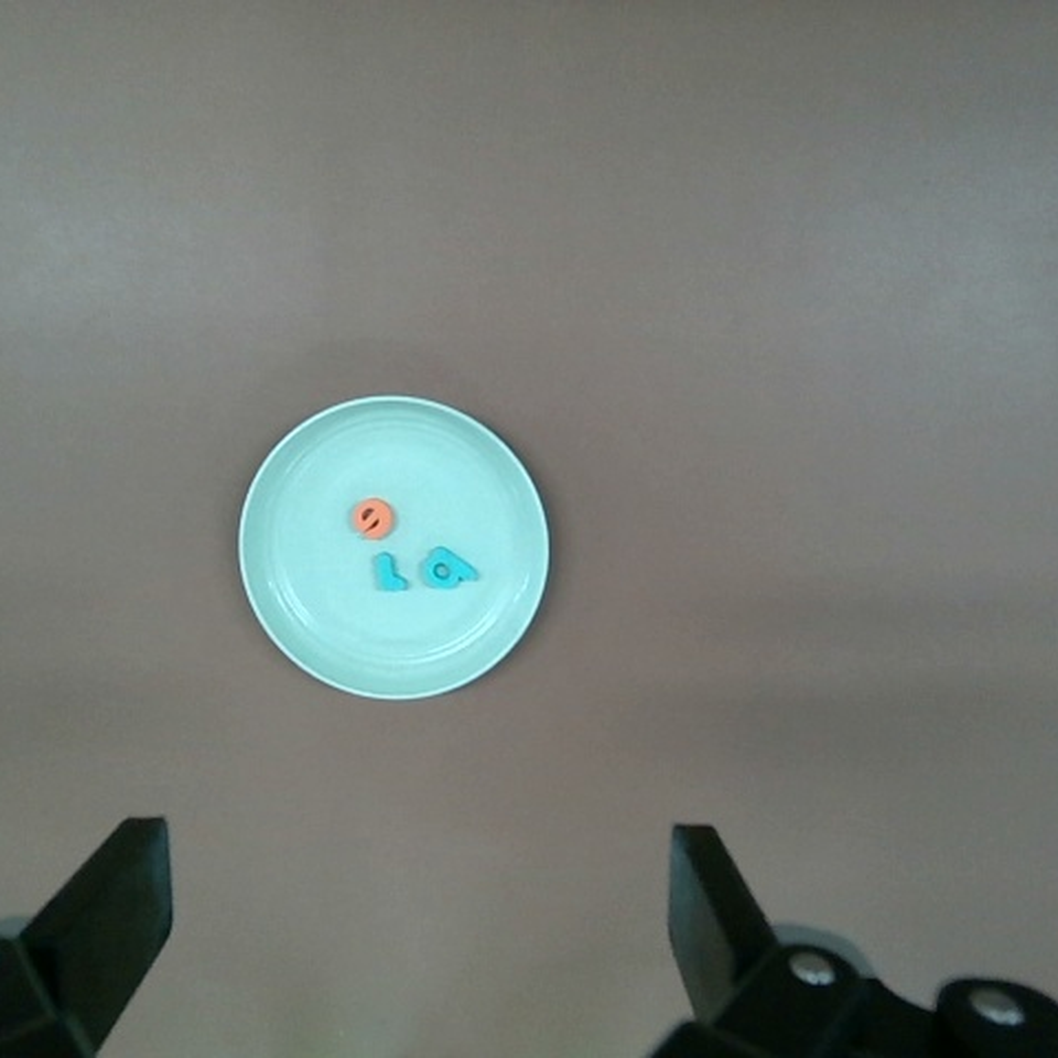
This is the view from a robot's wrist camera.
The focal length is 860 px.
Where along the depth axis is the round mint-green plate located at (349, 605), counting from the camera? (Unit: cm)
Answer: 57.0 centimetres
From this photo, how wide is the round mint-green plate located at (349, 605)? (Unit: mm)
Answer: 197 millimetres
